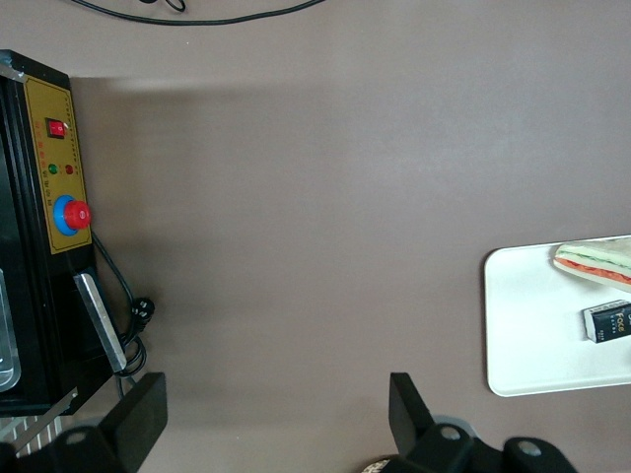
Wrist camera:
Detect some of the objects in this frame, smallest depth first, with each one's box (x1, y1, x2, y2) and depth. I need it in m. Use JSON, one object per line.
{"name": "sandwich", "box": [553, 237, 631, 293], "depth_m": 0.541}
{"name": "small black box", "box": [584, 301, 631, 343], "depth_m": 0.600}
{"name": "white tray", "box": [485, 243, 631, 396], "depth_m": 0.633}

